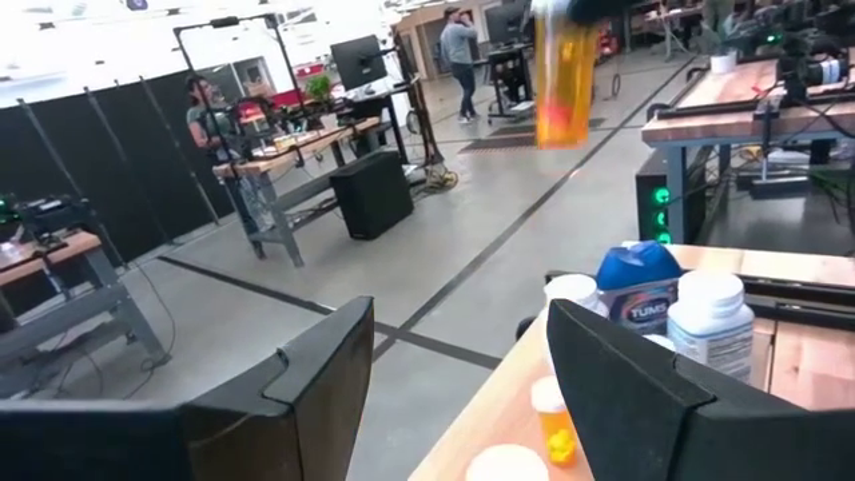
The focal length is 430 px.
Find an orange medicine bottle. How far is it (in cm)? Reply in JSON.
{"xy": [565, 40], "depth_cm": 17.6}
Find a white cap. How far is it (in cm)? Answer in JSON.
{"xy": [548, 400], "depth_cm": 28.5}
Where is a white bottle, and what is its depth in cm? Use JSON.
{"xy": [711, 315], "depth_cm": 30.5}
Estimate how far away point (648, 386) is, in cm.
6.7
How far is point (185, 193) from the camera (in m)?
4.404
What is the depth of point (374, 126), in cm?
383.3
